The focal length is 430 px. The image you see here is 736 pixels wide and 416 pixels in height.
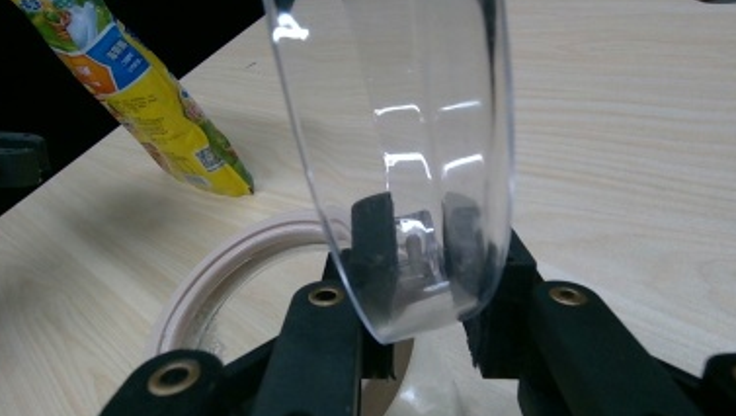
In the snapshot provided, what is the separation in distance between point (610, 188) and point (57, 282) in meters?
0.394

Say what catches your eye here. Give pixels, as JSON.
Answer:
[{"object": "lid", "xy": [401, 135]}]

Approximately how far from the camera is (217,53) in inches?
22.83

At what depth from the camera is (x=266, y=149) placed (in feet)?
1.200

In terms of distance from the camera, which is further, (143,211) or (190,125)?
(143,211)

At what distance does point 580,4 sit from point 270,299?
0.349 metres

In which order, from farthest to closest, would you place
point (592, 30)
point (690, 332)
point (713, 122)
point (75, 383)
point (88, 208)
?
point (88, 208) > point (592, 30) > point (75, 383) > point (713, 122) > point (690, 332)

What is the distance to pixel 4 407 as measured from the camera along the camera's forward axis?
10.47 inches

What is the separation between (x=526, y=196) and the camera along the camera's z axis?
0.237m

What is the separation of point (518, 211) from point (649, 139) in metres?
0.087

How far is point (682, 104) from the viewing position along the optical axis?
0.794 ft

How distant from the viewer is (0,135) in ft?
0.905

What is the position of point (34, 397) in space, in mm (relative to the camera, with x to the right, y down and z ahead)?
(-200, 114, 263)

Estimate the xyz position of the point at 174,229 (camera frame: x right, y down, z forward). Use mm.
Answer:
(-148, 16, 331)

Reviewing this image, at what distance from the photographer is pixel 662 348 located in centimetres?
16.2

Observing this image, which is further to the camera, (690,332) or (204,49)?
(204,49)

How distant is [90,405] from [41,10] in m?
0.230

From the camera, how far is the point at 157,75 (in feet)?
0.874
